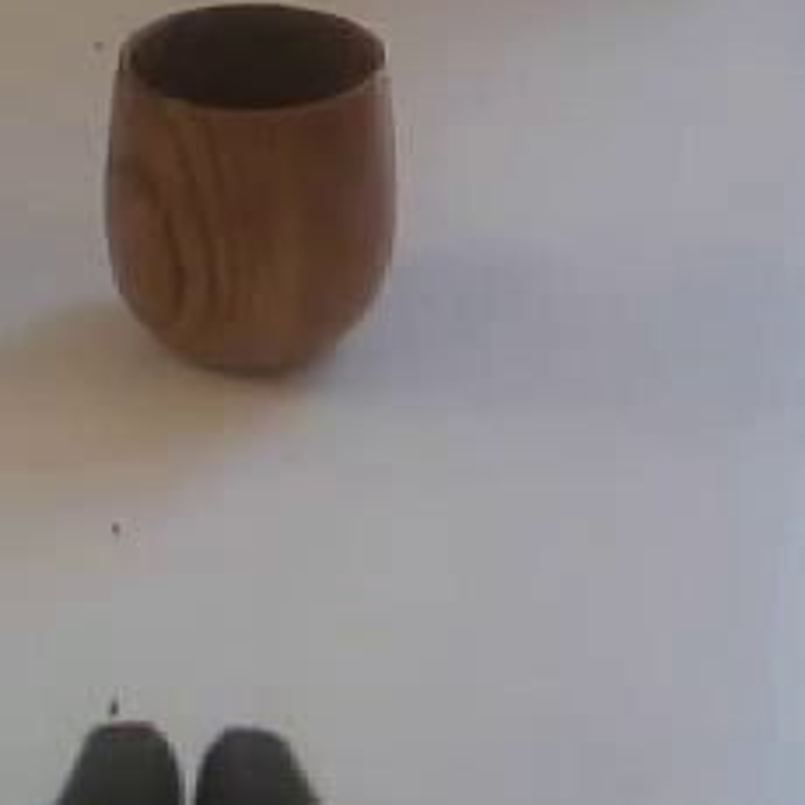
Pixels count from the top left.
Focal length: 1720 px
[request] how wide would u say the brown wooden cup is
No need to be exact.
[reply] About 7 cm
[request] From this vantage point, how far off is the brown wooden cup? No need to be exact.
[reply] About 41 cm
